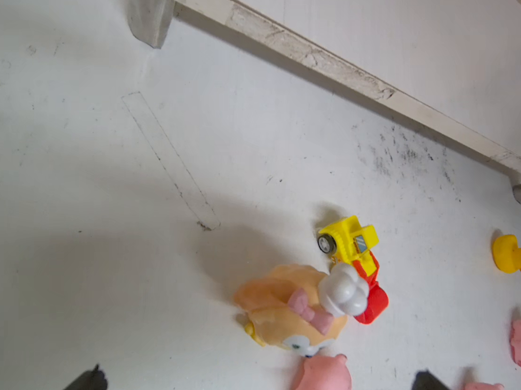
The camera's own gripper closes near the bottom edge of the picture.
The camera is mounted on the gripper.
[INFO] fingertips to the orange animal at (289,315): 0.053 m.
